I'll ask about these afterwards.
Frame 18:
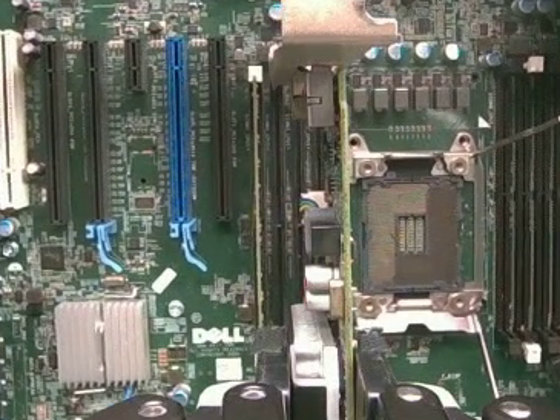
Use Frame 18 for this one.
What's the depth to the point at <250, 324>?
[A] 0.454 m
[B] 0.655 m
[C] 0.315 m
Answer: C
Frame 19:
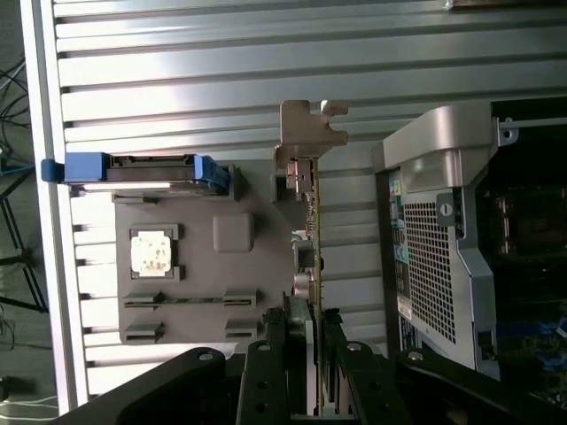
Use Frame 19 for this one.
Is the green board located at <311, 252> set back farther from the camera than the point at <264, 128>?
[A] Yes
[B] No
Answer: B
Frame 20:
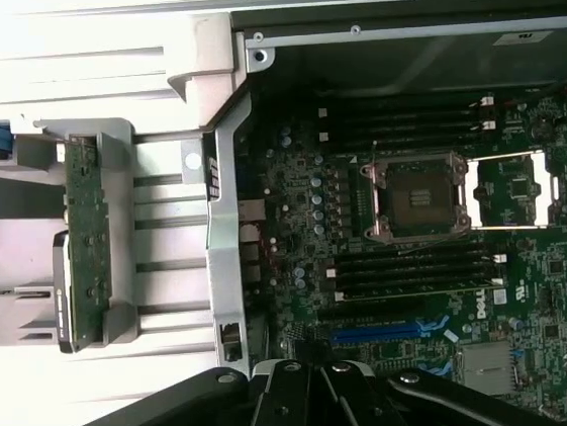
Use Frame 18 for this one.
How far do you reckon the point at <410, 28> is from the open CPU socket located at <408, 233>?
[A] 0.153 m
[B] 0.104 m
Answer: B
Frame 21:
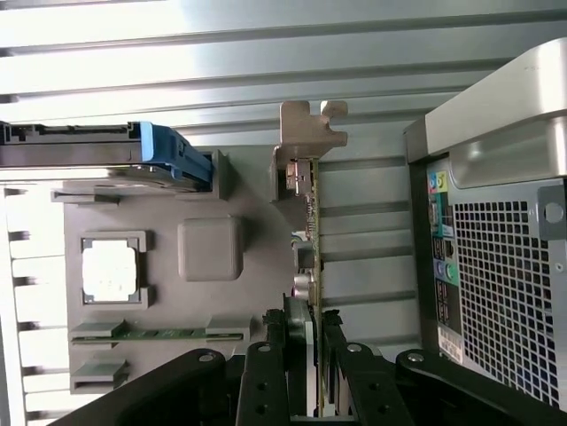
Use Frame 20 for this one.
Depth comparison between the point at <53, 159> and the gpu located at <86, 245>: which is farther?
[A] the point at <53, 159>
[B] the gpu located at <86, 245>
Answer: A
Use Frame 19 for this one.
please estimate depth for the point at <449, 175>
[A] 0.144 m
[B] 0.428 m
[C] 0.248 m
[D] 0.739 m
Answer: C
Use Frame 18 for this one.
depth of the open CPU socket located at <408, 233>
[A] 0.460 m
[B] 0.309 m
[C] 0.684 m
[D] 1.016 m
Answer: B
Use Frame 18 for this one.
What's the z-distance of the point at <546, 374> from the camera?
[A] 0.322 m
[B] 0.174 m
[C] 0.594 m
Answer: A
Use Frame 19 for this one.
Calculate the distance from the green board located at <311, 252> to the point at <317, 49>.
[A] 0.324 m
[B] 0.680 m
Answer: A
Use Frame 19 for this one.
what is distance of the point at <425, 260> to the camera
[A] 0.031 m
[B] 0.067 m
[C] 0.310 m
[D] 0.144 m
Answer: C
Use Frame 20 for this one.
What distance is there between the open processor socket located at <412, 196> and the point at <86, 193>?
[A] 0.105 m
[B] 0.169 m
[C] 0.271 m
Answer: C
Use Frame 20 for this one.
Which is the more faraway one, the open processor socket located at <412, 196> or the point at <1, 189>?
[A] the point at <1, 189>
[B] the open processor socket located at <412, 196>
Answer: B
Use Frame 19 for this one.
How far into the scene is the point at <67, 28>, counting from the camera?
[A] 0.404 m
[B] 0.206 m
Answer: A
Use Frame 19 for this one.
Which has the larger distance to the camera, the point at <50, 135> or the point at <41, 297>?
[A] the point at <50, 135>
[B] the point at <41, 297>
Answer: B
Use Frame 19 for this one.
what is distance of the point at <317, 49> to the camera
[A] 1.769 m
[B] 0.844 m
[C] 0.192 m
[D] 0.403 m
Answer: D
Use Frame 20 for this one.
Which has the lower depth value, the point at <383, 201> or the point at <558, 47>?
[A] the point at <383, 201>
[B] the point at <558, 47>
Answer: B
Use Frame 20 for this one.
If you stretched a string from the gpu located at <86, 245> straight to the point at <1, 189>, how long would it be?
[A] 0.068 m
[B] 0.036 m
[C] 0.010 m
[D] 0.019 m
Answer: A
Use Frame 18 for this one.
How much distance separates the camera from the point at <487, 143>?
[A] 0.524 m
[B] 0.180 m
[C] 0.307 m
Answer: C
